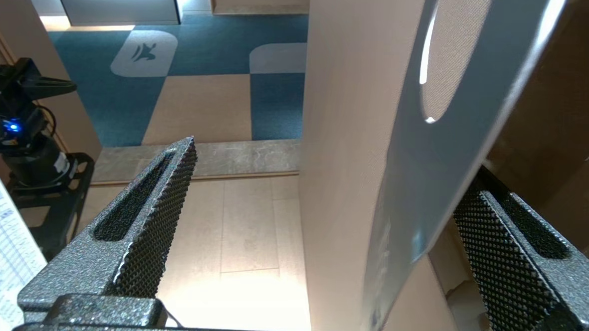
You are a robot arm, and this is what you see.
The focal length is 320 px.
Prompt: Of the spot at pixel column 298, row 85 and the spot at pixel column 304, row 262, which sits deeper in the scene?
a: the spot at pixel column 304, row 262
b: the spot at pixel column 298, row 85
Response: b

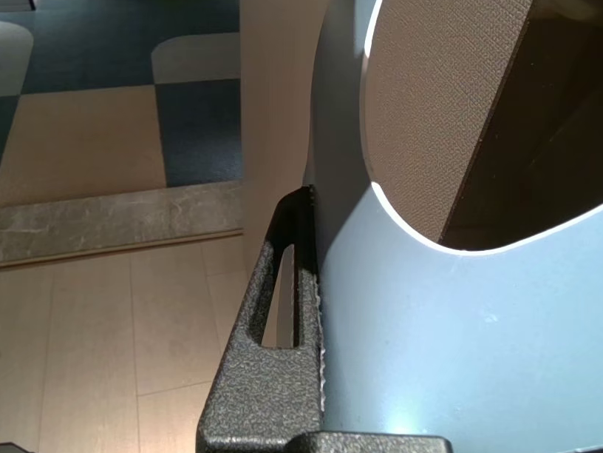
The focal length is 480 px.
Prompt: Of the spot at pixel column 124, row 54 and the spot at pixel column 239, row 265, which sits deeper in the scene?
a: the spot at pixel column 239, row 265
b: the spot at pixel column 124, row 54
Response: b

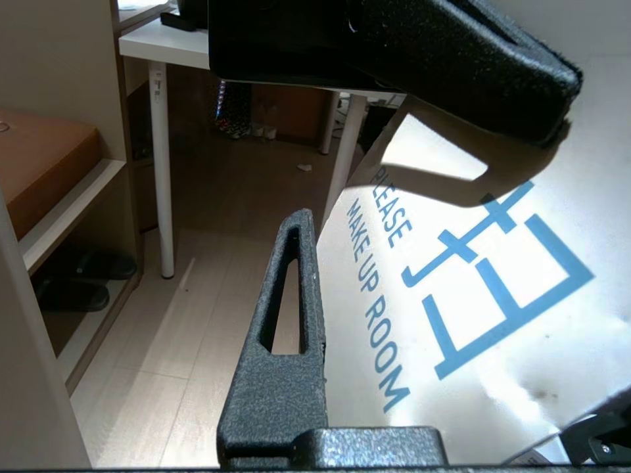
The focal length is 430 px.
Prompt: Of the spot at pixel column 178, row 108 and the spot at pixel column 165, row 58, which sits deeper in the scene?
a: the spot at pixel column 165, row 58
b: the spot at pixel column 178, row 108
Response: b

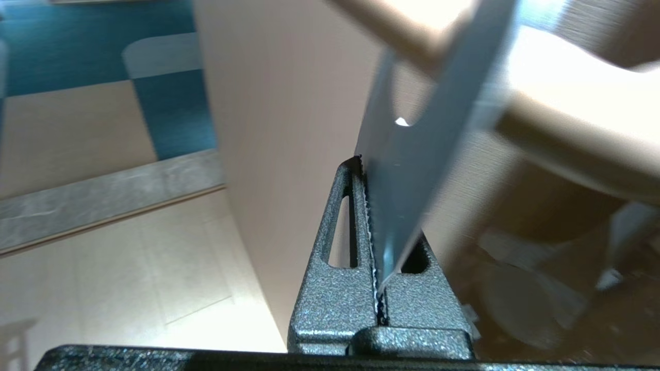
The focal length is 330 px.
Prompt: Of the spot at pixel column 17, row 142 and the spot at pixel column 174, row 262, which sits deeper in the scene?
a: the spot at pixel column 174, row 262
b: the spot at pixel column 17, row 142
Response: b

